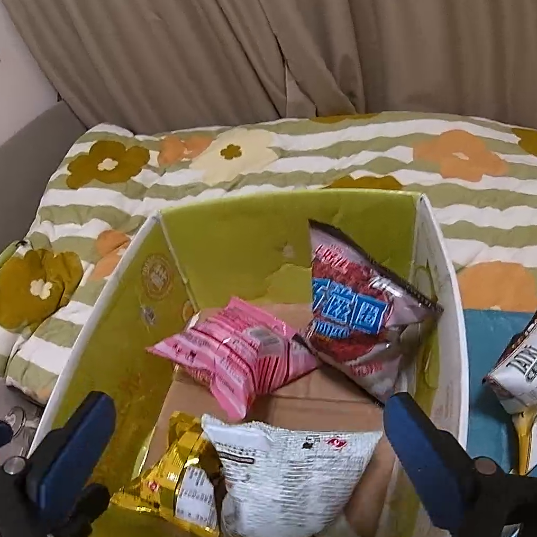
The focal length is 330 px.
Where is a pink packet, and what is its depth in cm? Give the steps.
Position in the image: (244, 353)
Edge pixels: (206, 318), (260, 395)
Size in pixels = √((260 - 206)² + (395 - 318)²) = 94 px
True size ≈ 7.8 cm
Distance from the camera = focal length × true size / size in pixels = 330 × 7.8 / 94 = 27.4 cm
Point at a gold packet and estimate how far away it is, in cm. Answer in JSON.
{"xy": [176, 491], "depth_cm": 19.4}
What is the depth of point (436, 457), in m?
0.07
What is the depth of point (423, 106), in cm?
91.0
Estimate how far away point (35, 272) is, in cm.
76.3
